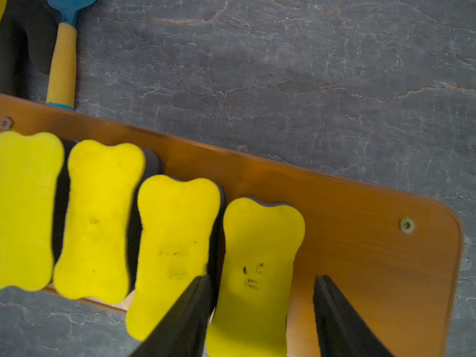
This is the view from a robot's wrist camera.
Question: the depth at the end eraser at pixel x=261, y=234?
Answer: 9.7 cm

Question: Verify: TCP axis passes within 1 cm of the end eraser.
Answer: no

